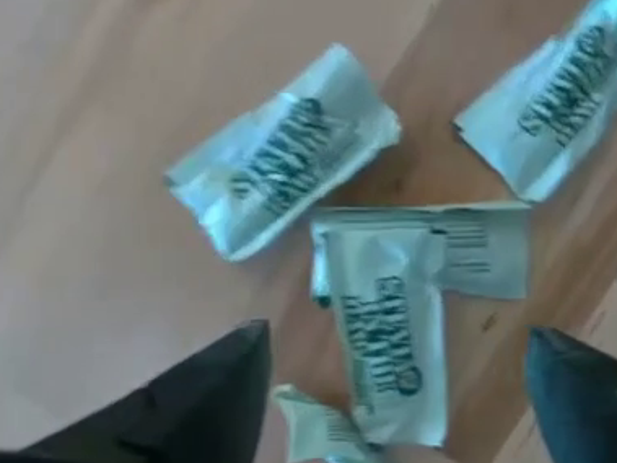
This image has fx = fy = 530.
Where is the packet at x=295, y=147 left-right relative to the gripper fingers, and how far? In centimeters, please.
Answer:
left 2.7 centimeters
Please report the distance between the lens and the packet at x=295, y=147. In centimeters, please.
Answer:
14.0 centimeters
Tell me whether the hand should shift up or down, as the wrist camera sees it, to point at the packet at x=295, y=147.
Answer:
up
